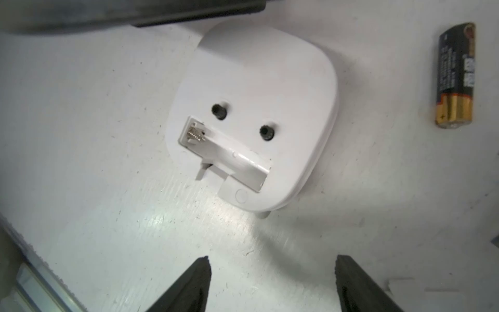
the move, not forward, that aims the claw at the black battery located at 456,75? I need it in centimeters. Just the number. Positive means right and down. [10.2, -8.6]
Need the left-right offset of the white alarm located at 258,81 wrt the fingertips. I need it in centimeters. Just the number. Use signs: + is right. -0.2
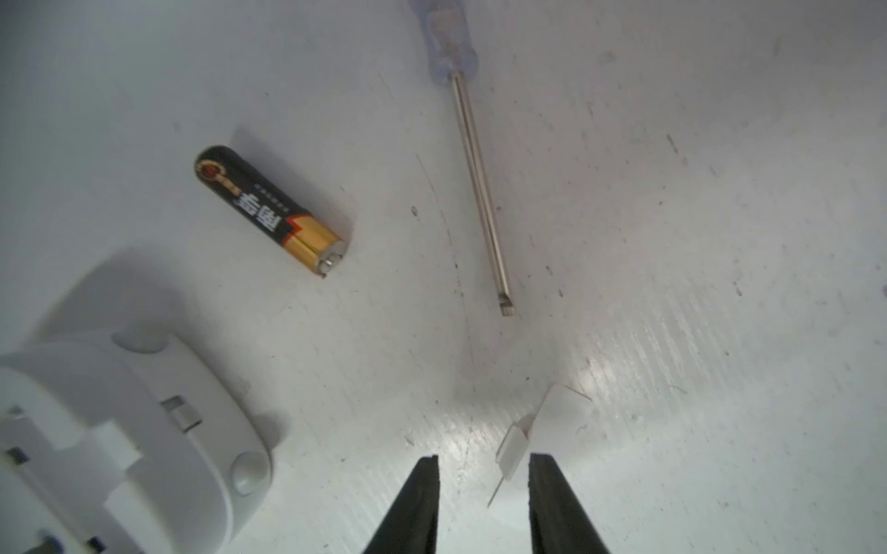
the move, not forward, that aims the claw at the screwdriver located at 479,192? I need it in centimeters. Just the number. Count right and down as positive. [0.4, -6.9]
